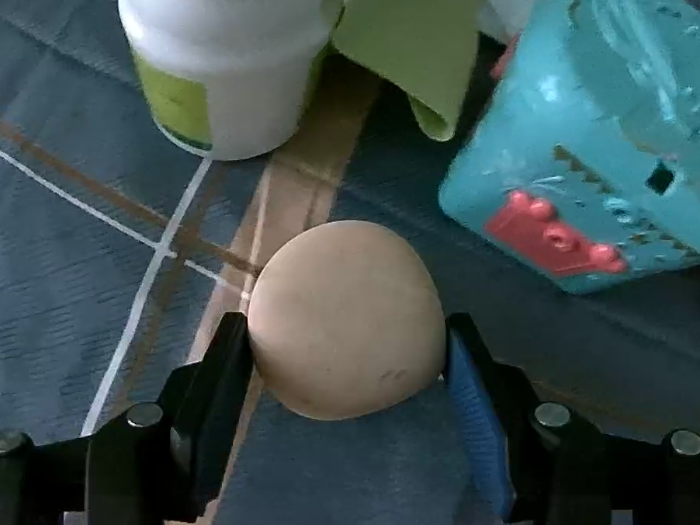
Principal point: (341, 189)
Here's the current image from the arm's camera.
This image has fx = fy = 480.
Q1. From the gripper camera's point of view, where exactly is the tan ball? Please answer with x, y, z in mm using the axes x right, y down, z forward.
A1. (1, 26, 108)

